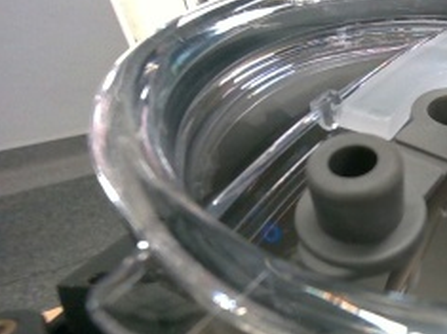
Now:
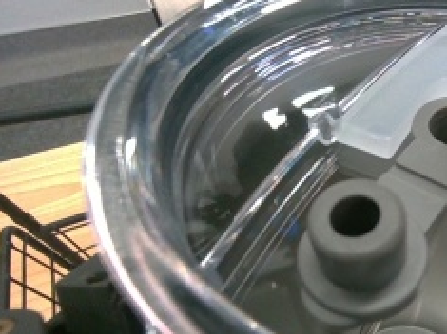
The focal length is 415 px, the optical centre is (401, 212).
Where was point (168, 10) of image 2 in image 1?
hidden
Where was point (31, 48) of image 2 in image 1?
[24, 160]
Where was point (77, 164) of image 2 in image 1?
hidden
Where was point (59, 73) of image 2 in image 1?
[50, 181]
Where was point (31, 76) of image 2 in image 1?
[22, 186]
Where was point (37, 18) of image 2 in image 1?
[34, 134]
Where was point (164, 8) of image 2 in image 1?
hidden
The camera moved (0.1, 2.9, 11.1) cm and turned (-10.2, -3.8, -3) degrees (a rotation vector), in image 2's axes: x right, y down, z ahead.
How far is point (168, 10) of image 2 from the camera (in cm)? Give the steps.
Same point in image 1: hidden, so can't triangulate
Depth by eye ≈ 146.8 cm
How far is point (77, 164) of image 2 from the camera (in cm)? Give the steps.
Same point in image 1: hidden, so can't triangulate
Depth by eye ≈ 25.2 cm
